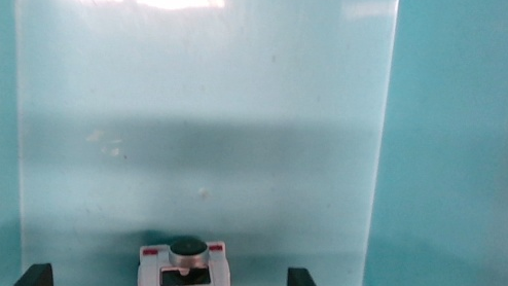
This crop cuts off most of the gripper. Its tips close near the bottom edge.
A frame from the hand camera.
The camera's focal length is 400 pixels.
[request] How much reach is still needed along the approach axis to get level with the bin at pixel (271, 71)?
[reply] 84 millimetres
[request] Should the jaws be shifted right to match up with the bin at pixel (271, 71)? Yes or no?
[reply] Yes
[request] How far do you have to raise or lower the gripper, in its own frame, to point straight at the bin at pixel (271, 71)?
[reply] 87 millimetres up
